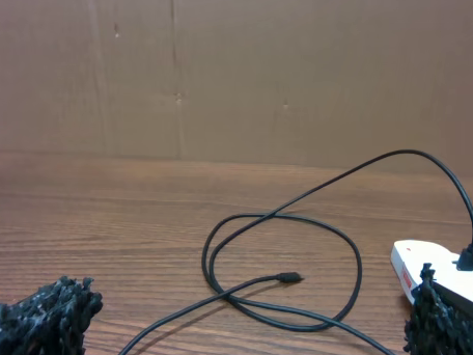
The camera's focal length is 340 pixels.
To hold on to the white adapter at pixel (414,252) with a single half-width crop, which side should I cut away, left or right?
1) right
2) left
2)
Would you agree or disagree that, from the camera's view, the small black connector at pixel (469,256) is not on the gripper's left?
1) disagree
2) agree
2)
